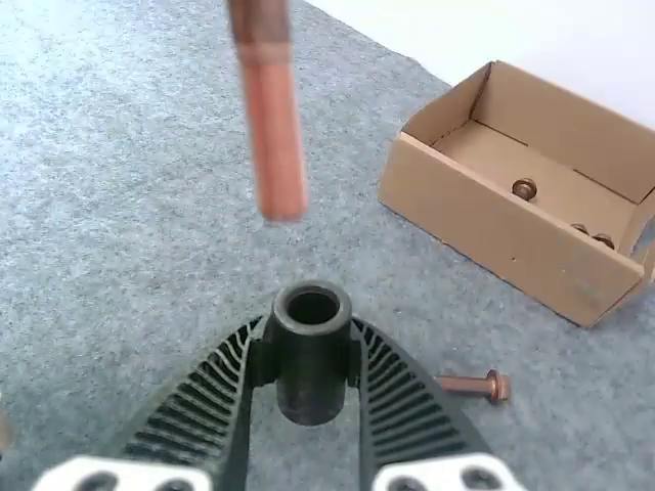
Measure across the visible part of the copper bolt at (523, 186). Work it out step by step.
Real span ≈ 2.0 cm
Edges: (514, 182), (536, 193)
Span in pixels = sqrt((536 - 514)^2 + (193 - 182)^2) = 25 px
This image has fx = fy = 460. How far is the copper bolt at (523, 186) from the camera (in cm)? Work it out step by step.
Distance from the camera = focal length * real span / span in pixels = 460 * 2.0 / 25 = 36.8 cm
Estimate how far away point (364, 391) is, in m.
0.099
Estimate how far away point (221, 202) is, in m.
0.356
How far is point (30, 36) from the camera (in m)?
0.464
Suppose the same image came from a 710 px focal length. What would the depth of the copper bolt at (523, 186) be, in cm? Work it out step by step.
Distance from the camera = focal length * real span / span in pixels = 710 * 2.0 / 25 = 56.8 cm
